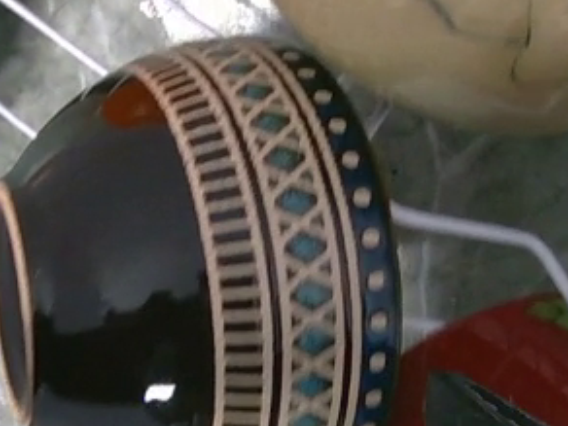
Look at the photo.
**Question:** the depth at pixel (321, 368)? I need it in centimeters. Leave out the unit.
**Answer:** 13.0

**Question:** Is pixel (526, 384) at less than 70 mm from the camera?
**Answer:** no

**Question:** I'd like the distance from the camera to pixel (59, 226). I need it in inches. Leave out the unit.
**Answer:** 5.3

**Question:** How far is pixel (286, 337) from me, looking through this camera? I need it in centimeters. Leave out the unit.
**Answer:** 12.8

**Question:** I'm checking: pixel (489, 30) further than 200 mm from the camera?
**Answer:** no

